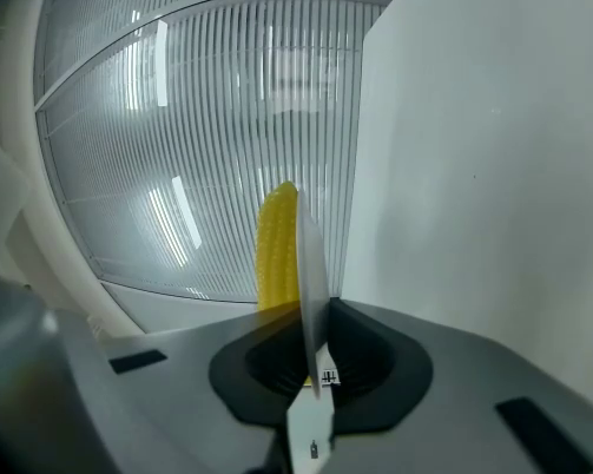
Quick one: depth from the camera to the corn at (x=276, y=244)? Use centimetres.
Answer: 11.9 centimetres
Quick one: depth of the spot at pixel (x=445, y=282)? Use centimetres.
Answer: 12.7 centimetres
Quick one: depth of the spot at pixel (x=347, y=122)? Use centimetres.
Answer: 37.2 centimetres
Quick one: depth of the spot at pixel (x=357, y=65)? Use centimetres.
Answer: 28.7 centimetres
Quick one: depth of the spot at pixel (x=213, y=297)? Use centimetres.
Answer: 80.6 centimetres
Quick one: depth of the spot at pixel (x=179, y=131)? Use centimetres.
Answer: 40.5 centimetres
